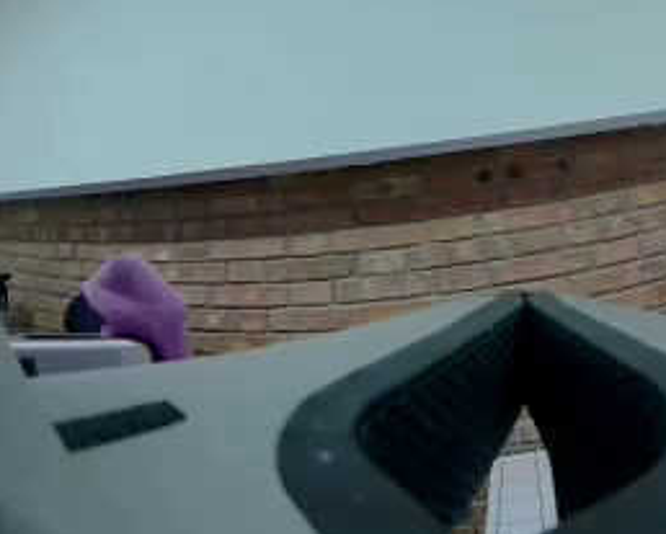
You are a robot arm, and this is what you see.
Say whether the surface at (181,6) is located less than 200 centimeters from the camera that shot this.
Yep
